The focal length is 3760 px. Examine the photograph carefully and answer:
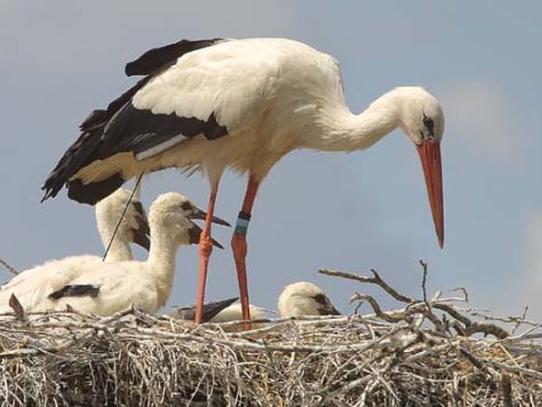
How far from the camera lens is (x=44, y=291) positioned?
19737 mm

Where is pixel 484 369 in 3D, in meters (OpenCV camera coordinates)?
(0.89, 0.69, 15.68)

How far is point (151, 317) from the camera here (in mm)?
16542

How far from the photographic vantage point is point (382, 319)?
16.0m

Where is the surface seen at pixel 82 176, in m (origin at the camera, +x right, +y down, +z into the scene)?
(-1.03, -0.15, 20.54)

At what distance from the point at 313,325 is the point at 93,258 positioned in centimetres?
425

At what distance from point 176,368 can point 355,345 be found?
761mm

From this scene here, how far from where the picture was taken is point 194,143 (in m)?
20.0

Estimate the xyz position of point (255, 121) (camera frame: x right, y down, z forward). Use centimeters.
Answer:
(-8, -43, 1956)

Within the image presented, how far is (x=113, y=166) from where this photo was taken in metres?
20.6

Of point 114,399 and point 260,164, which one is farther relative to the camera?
point 260,164

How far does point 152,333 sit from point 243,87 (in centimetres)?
346

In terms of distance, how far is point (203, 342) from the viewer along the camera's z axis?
16.0m

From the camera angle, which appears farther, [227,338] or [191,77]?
[191,77]

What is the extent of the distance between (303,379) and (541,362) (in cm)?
104

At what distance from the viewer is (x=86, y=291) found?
1930cm

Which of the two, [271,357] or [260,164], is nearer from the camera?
[271,357]

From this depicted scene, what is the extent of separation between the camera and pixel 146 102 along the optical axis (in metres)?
20.0

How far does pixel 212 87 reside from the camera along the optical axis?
768 inches

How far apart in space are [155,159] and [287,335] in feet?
12.2

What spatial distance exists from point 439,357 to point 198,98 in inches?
149
